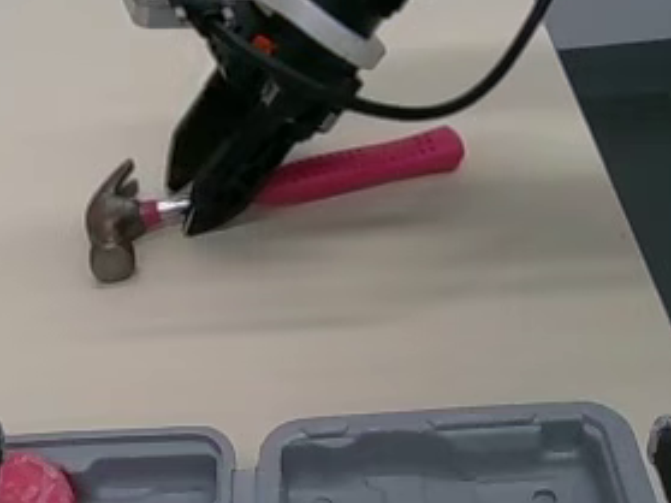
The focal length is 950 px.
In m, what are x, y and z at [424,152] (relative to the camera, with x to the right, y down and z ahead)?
(0.040, -0.044, 0.445)

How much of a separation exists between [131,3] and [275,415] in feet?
0.55

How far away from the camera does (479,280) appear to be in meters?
0.39

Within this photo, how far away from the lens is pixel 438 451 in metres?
0.31

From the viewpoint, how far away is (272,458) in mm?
306

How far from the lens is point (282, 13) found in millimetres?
378

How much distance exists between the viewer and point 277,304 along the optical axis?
0.39m

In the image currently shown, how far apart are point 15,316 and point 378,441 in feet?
0.60

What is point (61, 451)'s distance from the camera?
1.053 ft

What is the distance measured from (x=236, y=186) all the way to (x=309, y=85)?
0.207 feet

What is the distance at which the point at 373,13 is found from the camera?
395 mm

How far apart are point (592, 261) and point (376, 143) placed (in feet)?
0.38

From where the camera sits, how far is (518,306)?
0.38m

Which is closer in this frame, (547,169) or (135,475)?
(135,475)

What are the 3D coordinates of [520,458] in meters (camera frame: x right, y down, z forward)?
(0.061, 0.068, 0.311)

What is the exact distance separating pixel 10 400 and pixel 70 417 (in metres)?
0.03

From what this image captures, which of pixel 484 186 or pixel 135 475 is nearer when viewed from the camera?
pixel 135 475

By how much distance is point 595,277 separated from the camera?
385 millimetres

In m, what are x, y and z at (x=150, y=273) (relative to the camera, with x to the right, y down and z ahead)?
(-0.082, 0.010, 0.417)

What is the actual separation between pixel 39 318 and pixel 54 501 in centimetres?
12.4

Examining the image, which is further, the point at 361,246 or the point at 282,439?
the point at 361,246
